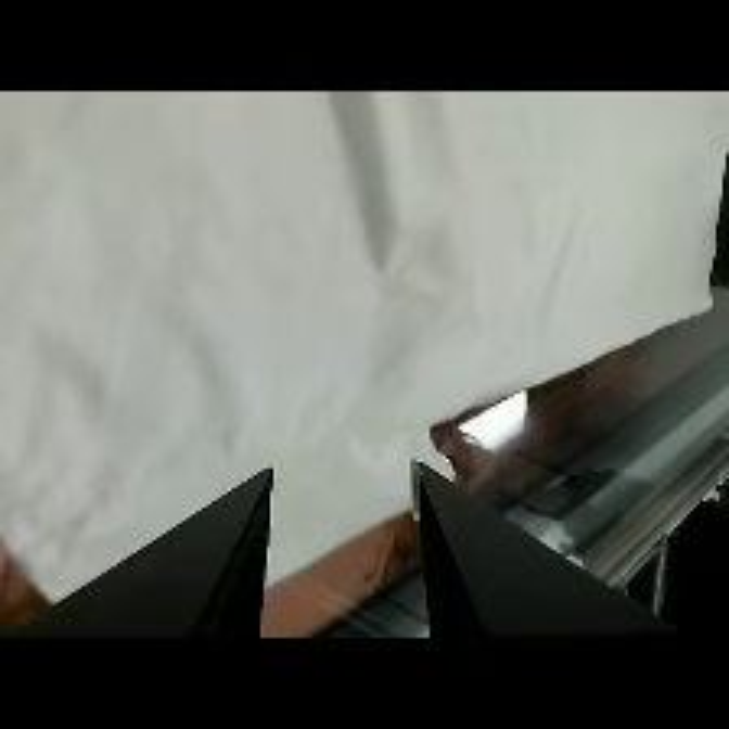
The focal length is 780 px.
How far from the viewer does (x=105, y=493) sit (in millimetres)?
306

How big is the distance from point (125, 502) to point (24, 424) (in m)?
0.06

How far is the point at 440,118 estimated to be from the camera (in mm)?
404

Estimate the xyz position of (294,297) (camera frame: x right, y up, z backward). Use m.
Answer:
(-0.021, 0.036, -0.354)

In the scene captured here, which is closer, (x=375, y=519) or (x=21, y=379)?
(x=21, y=379)

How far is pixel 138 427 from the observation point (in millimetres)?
309

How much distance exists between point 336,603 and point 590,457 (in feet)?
1.01

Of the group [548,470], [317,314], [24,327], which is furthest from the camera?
[548,470]

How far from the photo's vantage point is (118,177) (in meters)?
0.28

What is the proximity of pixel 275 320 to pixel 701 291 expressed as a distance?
1.713ft

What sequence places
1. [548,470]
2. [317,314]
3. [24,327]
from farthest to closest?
[548,470], [317,314], [24,327]

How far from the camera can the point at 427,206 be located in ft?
1.35

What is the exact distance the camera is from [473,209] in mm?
440

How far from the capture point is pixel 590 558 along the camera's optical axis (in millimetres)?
686

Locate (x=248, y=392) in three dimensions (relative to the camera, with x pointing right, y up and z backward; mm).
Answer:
(-40, -7, -347)

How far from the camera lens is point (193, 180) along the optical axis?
303 mm

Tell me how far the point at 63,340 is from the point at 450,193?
231mm

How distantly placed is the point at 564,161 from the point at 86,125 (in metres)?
0.33

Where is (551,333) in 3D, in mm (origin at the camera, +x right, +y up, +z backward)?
(145, 30, -536)

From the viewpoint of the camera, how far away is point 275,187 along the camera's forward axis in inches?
13.13

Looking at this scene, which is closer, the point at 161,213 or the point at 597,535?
the point at 161,213

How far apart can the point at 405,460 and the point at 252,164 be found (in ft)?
0.64
